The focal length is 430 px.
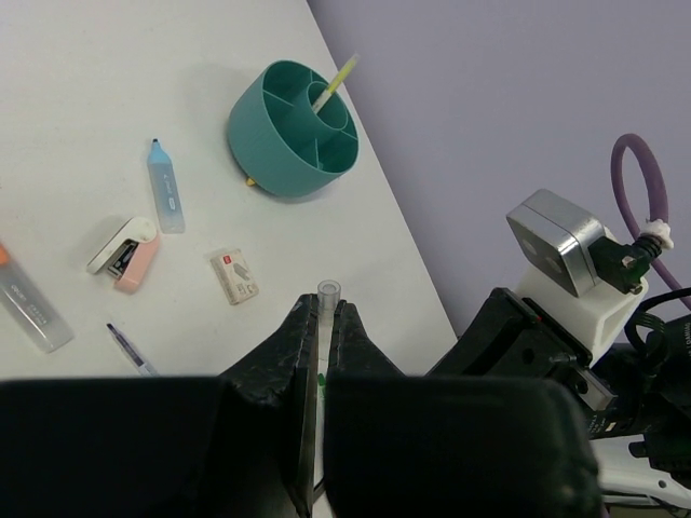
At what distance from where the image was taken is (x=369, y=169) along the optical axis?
2.357 feet

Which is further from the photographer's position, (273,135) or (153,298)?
(273,135)

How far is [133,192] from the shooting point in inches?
16.22

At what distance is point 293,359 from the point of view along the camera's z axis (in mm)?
91

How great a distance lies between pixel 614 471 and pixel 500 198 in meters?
0.416

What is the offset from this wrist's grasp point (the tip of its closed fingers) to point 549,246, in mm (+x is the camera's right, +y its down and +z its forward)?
(97, -24, 39)

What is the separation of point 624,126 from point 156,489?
696 mm

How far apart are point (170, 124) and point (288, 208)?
0.559 feet

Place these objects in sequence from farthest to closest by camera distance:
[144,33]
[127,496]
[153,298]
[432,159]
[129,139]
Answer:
[432,159] → [144,33] → [129,139] → [153,298] → [127,496]

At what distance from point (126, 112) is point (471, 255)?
56.2 cm

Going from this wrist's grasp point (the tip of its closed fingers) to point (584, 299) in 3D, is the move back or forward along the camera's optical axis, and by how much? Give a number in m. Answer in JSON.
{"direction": "forward", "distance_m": 0.052}

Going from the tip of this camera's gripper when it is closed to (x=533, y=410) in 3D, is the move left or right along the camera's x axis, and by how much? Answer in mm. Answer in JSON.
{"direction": "right", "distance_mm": 21}

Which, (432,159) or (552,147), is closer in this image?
(552,147)

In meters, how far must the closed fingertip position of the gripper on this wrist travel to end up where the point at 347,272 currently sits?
0.448

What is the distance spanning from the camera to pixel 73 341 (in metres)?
0.338

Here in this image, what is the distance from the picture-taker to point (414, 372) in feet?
2.085

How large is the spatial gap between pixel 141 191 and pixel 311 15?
1.679 ft

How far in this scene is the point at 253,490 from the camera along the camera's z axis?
0.187 ft

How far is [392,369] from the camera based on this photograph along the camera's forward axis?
0.285 feet

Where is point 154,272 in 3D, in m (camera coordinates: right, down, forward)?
(-0.182, 0.009, 0.403)

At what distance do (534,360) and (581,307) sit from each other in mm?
36

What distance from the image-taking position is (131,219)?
376 mm

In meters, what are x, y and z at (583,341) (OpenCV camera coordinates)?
(0.114, 0.038, 0.201)

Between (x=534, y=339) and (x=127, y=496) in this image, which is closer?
(x=127, y=496)

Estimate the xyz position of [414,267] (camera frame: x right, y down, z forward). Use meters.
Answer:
(0.116, 0.007, 0.721)

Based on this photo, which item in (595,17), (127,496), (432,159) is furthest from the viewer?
(432,159)

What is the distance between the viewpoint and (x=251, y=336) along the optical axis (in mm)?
457
